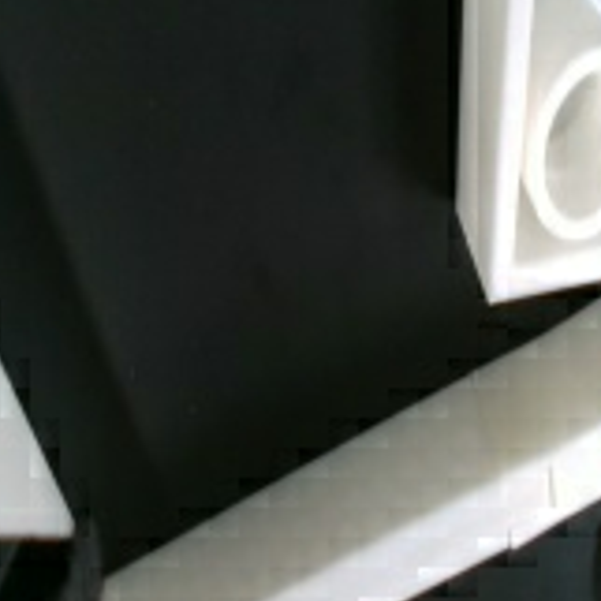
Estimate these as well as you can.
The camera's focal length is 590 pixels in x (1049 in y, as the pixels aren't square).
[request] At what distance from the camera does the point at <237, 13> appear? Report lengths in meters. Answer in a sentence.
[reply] Along the camera's viewing axis, the point at <237, 13> is 0.167 m out.
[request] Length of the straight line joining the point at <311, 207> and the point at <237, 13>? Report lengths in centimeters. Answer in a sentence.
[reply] In the real scene, the point at <311, 207> and the point at <237, 13> are separated by 4.3 cm, point to point.
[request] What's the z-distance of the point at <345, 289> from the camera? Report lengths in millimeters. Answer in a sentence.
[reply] The range from the camera to the point at <345, 289> is 201 mm.
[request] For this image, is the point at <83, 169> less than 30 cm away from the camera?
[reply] Yes
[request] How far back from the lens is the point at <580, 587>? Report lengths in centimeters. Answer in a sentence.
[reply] Seen from the camera, the point at <580, 587> lies at a depth of 26.2 cm.
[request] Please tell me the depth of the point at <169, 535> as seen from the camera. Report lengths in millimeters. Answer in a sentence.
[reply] Measured from the camera, the point at <169, 535> is 229 mm away.
